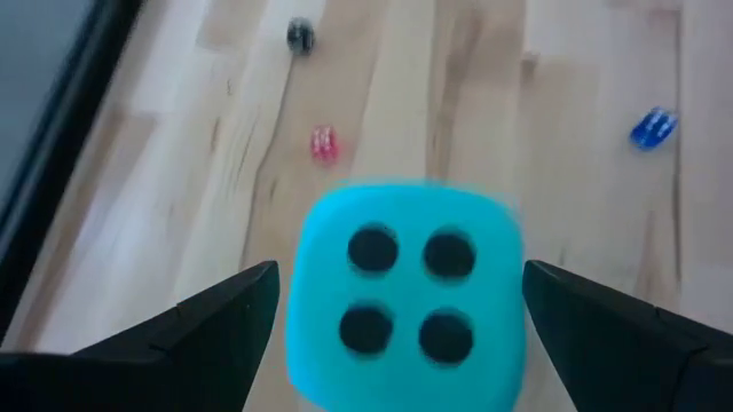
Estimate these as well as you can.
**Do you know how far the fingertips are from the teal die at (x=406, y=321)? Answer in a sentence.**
The Euclidean distance from the gripper fingertips to the teal die at (x=406, y=321) is 1.8 centimeters.

